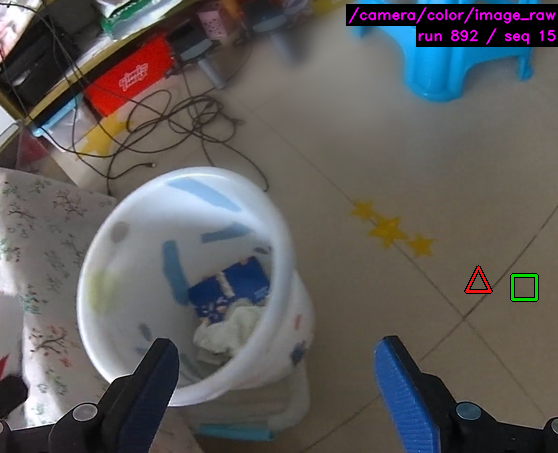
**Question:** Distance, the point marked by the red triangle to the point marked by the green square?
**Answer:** 91 millimeters

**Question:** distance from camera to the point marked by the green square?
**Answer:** 408 millimeters

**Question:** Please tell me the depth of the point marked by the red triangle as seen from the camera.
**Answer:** 434 millimeters

